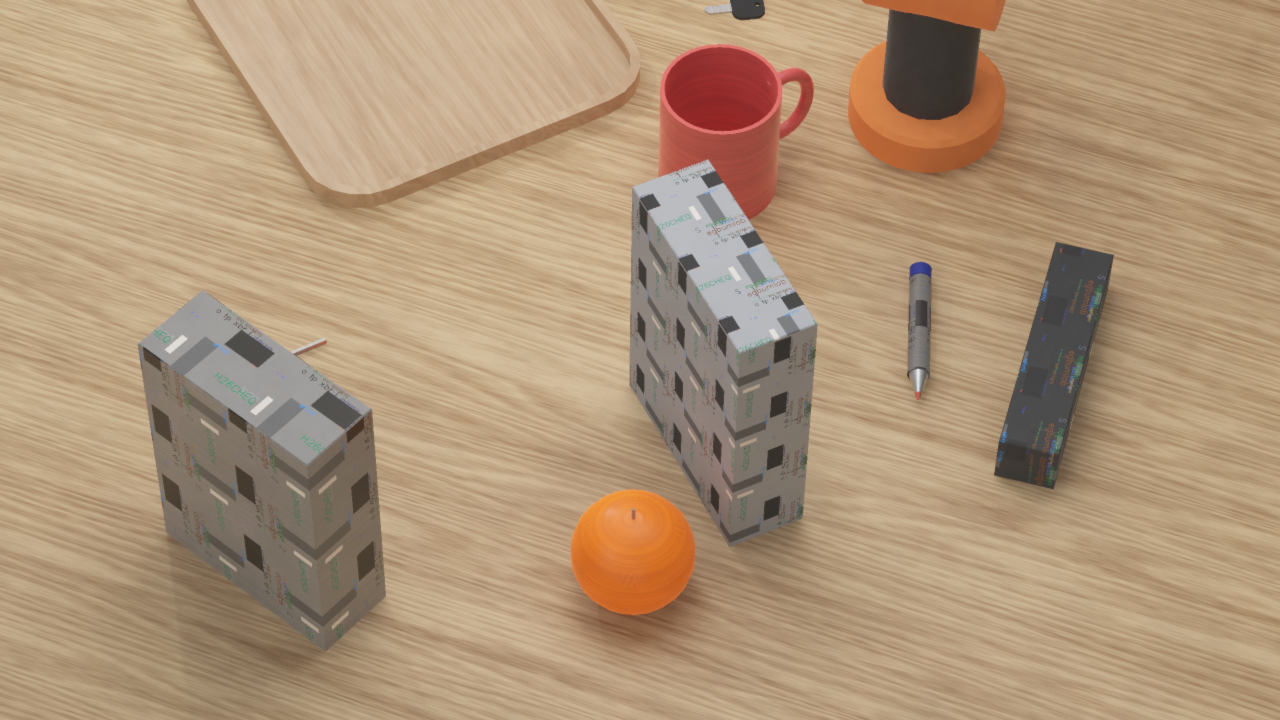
[request] Please tell me whether the box at x=720, y=352 or the key at x=739, y=9 is farther from the camera. Use a full sentence.
[reply] Out of the box at x=720, y=352 and the key at x=739, y=9, the one further from the camera is the key.
[request] Where along the depth axis is pixel x=291, y=99, counting from the camera? Use a full sentence.
[reply] From the viewpoint of this photo, pixel x=291, y=99 is 2.76 m away.
[request] The key at x=739, y=9 from the box at x=720, y=352, distance? Use a full sentence.
[reply] The 3D distance between the key at x=739, y=9 and the box at x=720, y=352 comes to 0.52 m.
[request] How much distance separates the camera from pixel x=334, y=611? Use a full sentence.
[reply] From the lens, pixel x=334, y=611 is about 2.44 m away.
